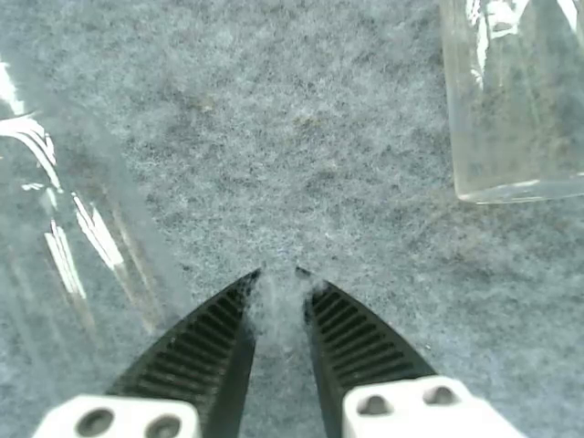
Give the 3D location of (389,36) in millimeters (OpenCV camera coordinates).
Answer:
(33, -62, 141)

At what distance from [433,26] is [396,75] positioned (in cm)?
2.1

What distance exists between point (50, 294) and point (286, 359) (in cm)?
8.1

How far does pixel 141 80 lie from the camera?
5.61 inches

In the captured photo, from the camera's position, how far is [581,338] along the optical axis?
5.13 inches

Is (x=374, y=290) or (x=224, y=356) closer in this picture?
(x=224, y=356)

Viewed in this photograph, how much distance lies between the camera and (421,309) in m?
0.133

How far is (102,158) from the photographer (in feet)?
0.462

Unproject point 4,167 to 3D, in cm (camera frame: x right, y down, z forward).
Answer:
(-9.9, -1.7, 14.2)

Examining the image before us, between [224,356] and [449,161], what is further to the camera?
[449,161]

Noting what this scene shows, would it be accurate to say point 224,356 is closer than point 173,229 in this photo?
Yes

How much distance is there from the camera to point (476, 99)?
0.138 metres

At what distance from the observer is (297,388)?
0.433 ft

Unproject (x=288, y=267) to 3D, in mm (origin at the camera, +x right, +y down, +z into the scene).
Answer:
(-1, 16, 136)

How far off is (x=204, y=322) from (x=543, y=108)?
127 mm

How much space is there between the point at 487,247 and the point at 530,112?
4.7cm

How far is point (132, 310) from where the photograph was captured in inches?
5.36

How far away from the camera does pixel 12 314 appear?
137mm

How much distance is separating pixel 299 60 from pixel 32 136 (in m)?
0.096

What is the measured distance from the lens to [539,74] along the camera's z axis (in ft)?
0.453

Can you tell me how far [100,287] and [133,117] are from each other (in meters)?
0.059
